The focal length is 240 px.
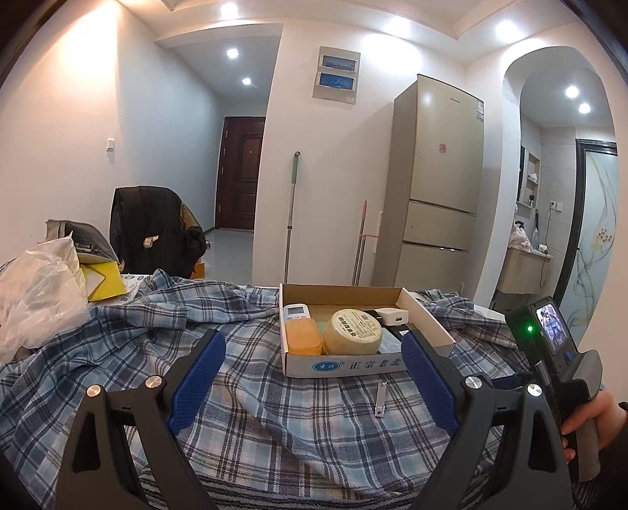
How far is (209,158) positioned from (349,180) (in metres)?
2.915

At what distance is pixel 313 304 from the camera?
0.429 meters

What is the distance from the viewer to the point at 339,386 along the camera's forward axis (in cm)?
25.1

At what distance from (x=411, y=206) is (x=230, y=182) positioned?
3.647 m

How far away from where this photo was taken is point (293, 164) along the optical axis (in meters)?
1.618

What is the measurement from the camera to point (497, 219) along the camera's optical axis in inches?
53.75

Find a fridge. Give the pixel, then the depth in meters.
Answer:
(439, 180), 1.214 meters

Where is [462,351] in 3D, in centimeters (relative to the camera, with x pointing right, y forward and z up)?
(24.9, 32.8, -14.4)

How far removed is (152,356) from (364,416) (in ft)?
0.829

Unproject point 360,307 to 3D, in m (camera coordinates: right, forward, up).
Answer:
(0.087, 0.440, -0.079)

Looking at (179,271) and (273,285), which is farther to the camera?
(273,285)

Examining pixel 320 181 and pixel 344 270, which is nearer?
pixel 320 181

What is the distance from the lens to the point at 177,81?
184.2cm

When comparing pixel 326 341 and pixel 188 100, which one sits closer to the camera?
pixel 326 341

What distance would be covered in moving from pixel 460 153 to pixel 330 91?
40.51 inches

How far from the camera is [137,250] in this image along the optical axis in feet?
3.828

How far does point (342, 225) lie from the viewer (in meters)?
1.761

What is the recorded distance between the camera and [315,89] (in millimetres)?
1440
